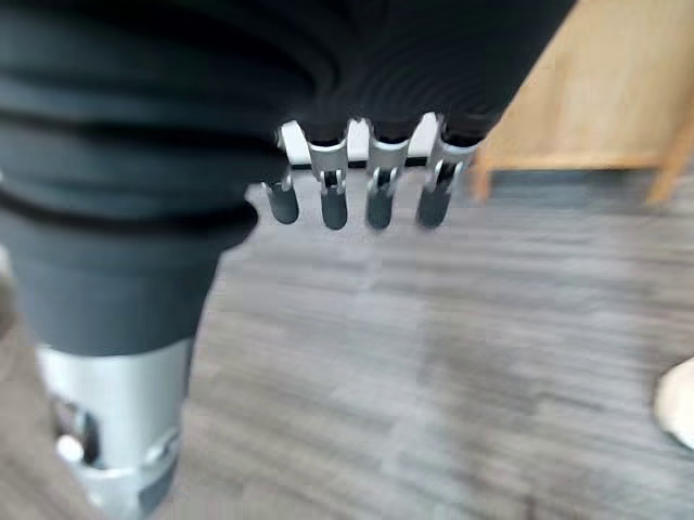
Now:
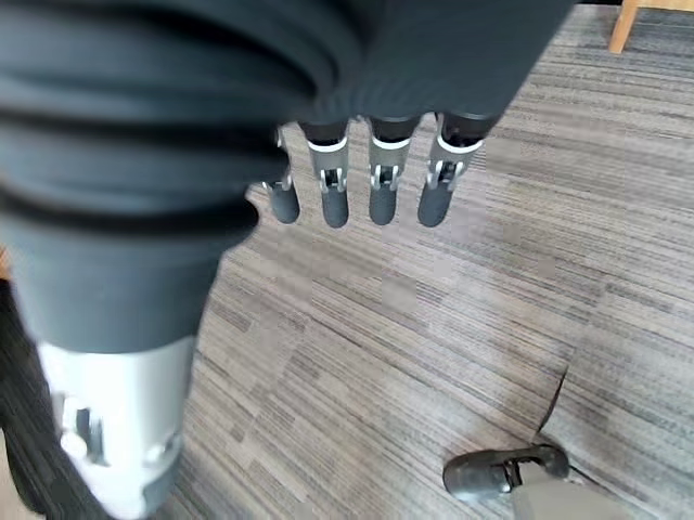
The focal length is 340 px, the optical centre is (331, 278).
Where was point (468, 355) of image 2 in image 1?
[432, 496]
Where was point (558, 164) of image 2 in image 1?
[465, 284]
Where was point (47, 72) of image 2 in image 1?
on the gripper
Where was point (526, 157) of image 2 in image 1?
[437, 282]
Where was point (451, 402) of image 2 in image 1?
out of view
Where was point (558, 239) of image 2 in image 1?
[484, 353]
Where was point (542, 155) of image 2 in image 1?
[450, 279]
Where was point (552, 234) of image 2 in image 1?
[477, 348]
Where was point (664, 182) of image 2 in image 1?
[554, 290]
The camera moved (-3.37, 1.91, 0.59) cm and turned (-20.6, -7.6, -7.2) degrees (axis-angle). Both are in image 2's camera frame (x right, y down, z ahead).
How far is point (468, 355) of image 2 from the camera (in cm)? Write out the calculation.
Match in image 1: (432, 496)
Lens distortion: small
With the camera's turn undone = (432, 496) rotated by (20.6, 7.6, 7.2) degrees = (446, 368)
Parallax in x = 446 - 468 = -22 px
Pixels from centre = 446 - 331 = 115 px
Depth = (focal length · move right - pixels from centre · move ahead) / parallax = (340 · (-3.37) - 115 · 0.59) / (-22) = (-1145.8 - 67.85) / (-22) = -1213.65 / (-22) = 55.2 cm
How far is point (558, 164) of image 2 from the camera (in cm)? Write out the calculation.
Match in image 1: (465, 284)
Lens distortion: small
With the camera's turn undone = (465, 284) rotated by (20.6, 7.6, 7.2) degrees = (536, 176)
Parallax in x = 536 - 558 = -22 px
Pixels from centre = 536 - 331 = 205 px
Depth = (focal length · move right - pixels from centre · move ahead) / parallax = (340 · (-3.37) - 205 · 0.59) / (-22) = (-1145.8 - 120.95) / (-22) = -1266.75 / (-22) = 57.6 cm
